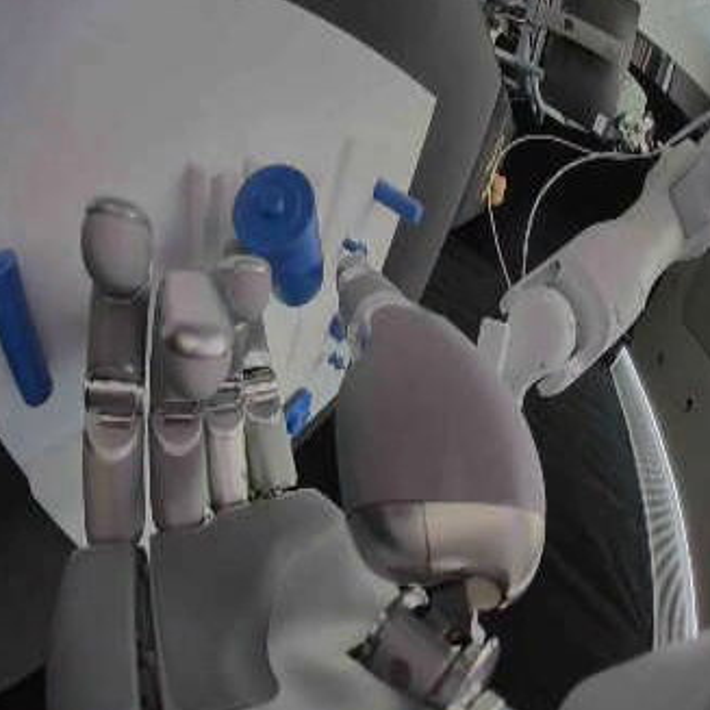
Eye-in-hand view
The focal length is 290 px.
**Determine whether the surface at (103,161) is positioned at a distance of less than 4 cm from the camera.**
No

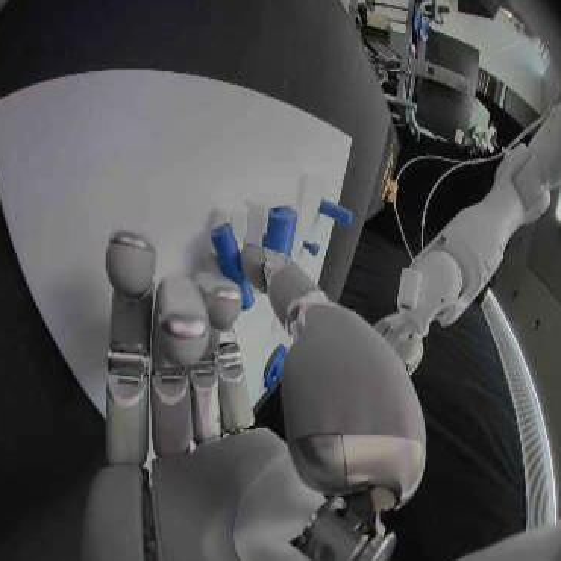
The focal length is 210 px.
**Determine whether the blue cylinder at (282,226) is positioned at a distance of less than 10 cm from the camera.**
No

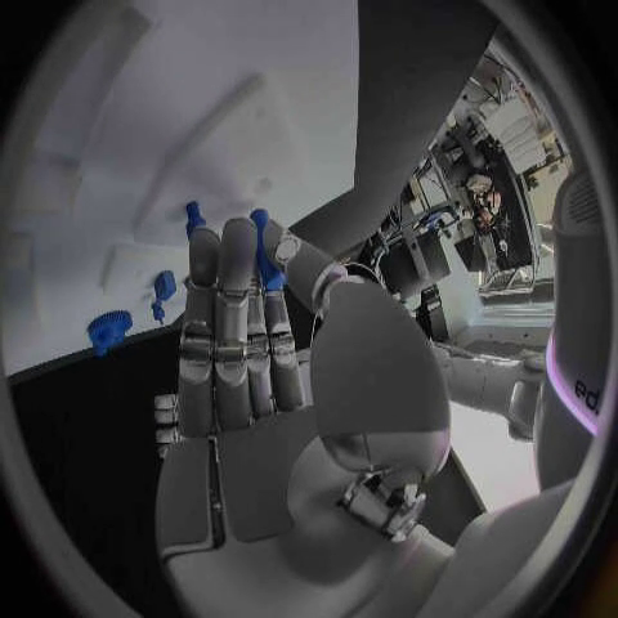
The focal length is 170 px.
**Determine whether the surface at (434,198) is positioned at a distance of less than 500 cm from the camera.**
Yes

